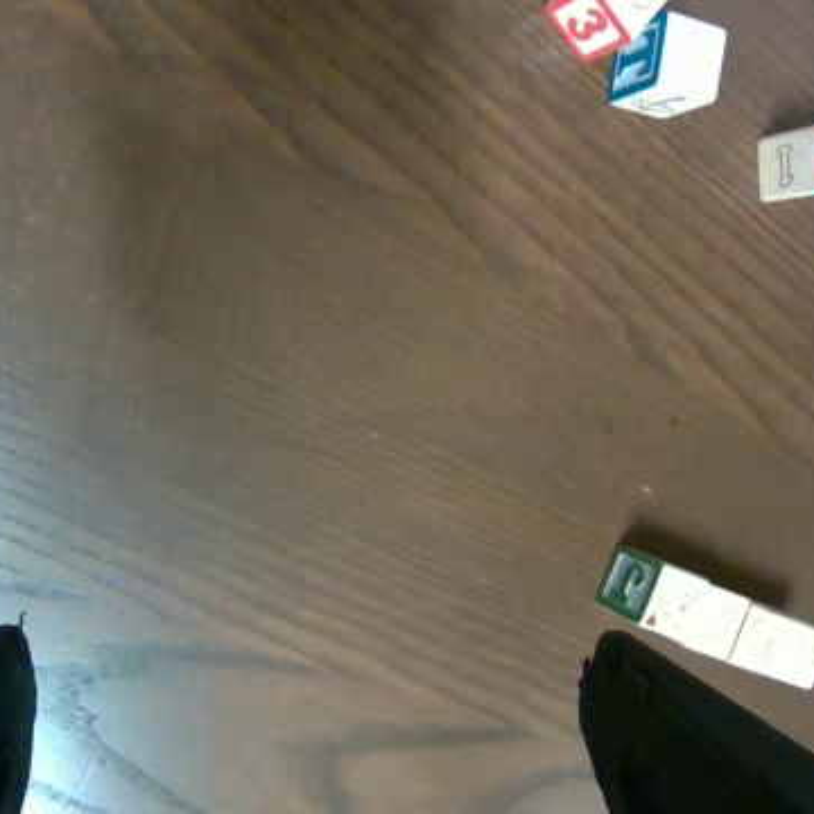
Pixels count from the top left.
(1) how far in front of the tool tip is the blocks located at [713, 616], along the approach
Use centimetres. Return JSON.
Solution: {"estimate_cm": 18.4}
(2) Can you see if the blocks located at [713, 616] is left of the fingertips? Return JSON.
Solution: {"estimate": false}
